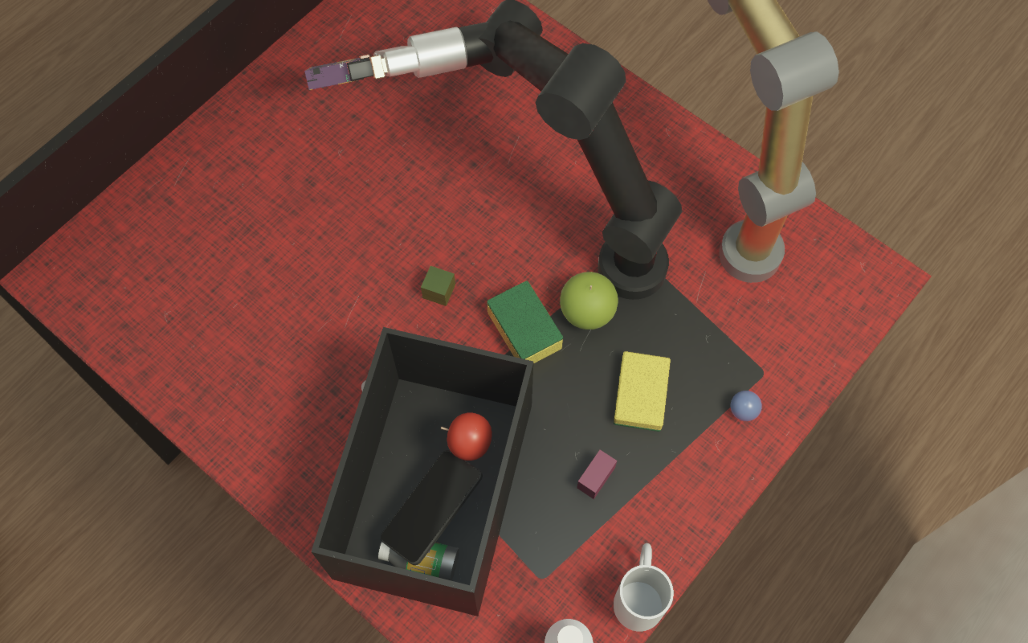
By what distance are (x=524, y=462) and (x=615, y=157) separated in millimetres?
441

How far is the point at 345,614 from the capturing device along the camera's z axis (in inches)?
93.42

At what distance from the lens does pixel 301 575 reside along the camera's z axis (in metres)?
2.406

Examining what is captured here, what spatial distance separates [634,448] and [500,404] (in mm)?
196

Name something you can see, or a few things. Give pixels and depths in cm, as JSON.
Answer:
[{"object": "cube", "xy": [438, 285], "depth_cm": 162.1}, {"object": "sponge", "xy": [642, 391], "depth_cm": 156.7}]

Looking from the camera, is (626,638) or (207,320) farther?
(207,320)

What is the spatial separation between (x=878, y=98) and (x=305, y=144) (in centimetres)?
173.0

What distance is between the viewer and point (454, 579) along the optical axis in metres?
1.485

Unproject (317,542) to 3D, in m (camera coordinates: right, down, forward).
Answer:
(-0.234, 0.263, 1.337)

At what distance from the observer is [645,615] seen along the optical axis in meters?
1.466

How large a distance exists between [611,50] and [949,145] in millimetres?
896

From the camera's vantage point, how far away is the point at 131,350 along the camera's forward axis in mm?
1621

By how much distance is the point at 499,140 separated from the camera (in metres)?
1.765

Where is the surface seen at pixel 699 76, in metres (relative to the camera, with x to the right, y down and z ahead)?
(0.483, -0.638, 2.927)

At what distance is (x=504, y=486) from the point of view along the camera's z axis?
1420mm

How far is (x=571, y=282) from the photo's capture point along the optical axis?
1.592m

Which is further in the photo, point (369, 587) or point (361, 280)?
point (361, 280)
